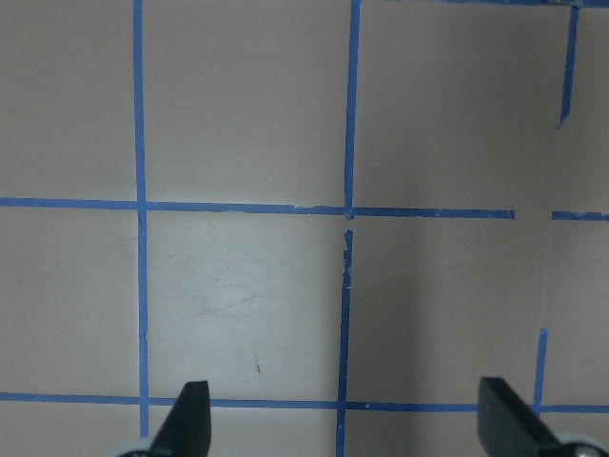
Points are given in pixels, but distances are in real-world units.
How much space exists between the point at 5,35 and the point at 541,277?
2.195 feet

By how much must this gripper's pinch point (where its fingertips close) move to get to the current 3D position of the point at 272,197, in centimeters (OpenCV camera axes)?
(-5.2, -9.5, 34.8)

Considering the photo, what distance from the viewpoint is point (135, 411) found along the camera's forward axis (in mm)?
539

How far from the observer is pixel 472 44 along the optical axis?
0.49 m

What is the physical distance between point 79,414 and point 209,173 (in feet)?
1.11

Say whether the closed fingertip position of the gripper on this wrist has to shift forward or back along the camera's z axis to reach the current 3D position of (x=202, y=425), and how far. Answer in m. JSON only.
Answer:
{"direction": "back", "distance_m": 0.024}

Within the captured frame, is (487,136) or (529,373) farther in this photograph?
(529,373)

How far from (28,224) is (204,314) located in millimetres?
228

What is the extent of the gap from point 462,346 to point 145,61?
493mm

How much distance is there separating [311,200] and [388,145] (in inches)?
4.24

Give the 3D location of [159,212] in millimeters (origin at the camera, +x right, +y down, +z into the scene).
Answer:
(-170, -20, 510)

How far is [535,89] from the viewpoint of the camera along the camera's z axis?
0.49 meters

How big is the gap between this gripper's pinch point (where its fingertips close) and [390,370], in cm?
40.0

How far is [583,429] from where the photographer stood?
21.39 inches

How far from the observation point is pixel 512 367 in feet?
1.75

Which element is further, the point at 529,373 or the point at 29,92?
the point at 529,373

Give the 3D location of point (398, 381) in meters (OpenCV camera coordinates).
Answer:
(0.111, 0.183, 0.535)

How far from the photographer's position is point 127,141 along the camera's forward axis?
50.0 cm

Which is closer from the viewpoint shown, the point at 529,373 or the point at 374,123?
the point at 374,123

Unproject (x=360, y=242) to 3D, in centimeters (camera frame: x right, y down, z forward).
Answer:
(6.2, 1.4, 51.5)

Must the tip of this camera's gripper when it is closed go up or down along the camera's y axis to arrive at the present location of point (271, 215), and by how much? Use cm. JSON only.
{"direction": "up", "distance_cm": 7.4}

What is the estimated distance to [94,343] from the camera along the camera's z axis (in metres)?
0.53

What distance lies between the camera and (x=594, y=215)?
1.678 ft

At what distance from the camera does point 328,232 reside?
0.51 metres

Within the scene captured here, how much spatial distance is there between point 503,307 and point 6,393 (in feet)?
2.00
